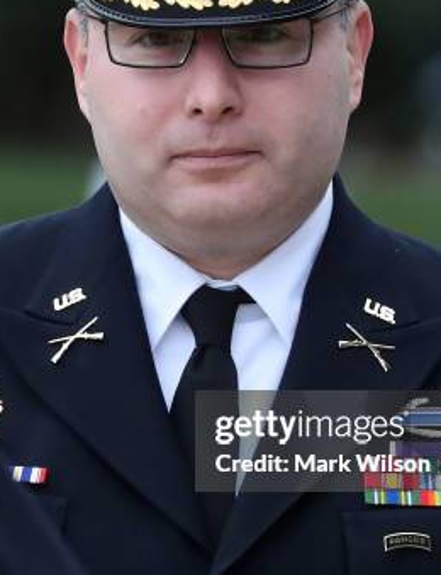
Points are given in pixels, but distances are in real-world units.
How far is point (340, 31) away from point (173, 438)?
2.24ft

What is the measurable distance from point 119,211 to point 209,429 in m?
0.60

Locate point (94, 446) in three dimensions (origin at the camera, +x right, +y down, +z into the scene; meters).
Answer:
(-0.19, 0.24, 6.29)

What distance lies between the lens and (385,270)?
22.4ft

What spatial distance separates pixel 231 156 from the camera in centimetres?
609

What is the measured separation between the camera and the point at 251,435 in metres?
6.31

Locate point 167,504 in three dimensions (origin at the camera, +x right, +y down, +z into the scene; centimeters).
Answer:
(-8, 32, 620)

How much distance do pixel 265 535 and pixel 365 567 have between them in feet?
0.53

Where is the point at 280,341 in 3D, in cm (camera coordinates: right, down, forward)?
(9, 9, 655)

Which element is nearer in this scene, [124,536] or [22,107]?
[124,536]

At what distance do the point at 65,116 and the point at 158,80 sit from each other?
2200 inches

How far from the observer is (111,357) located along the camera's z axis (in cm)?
646

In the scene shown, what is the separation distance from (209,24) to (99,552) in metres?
0.80

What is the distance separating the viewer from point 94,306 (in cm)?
658

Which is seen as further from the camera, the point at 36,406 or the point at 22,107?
the point at 22,107

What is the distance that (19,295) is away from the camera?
22.1ft

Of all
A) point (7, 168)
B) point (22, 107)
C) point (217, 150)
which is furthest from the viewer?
point (22, 107)

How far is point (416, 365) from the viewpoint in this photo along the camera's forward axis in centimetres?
662

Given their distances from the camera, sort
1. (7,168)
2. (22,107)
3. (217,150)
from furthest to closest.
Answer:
(22,107), (7,168), (217,150)

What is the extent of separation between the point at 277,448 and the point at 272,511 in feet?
0.49

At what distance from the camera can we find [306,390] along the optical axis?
6.41 m

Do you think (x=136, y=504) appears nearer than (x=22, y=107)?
Yes

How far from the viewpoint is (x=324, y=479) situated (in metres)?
6.40
